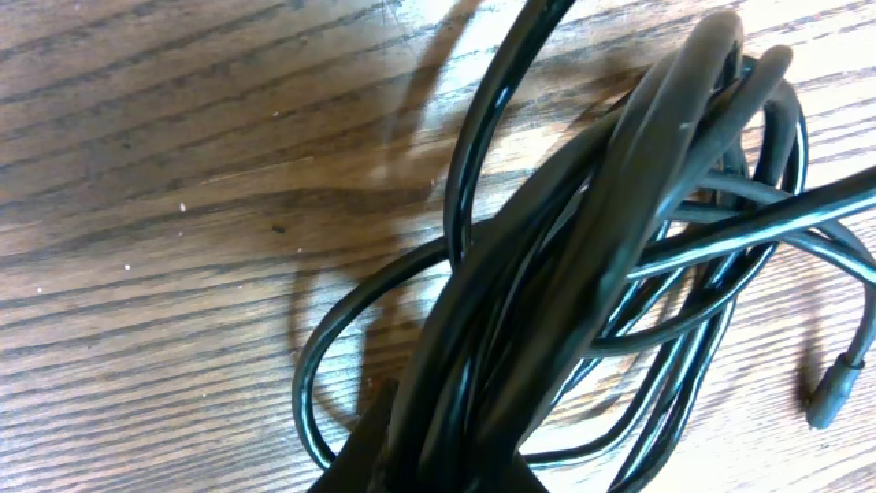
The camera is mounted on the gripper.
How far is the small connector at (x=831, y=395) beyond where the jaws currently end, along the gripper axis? Close to 47mm.
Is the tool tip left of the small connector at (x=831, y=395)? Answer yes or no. yes
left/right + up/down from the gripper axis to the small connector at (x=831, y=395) Go 140mm right and 43mm down.
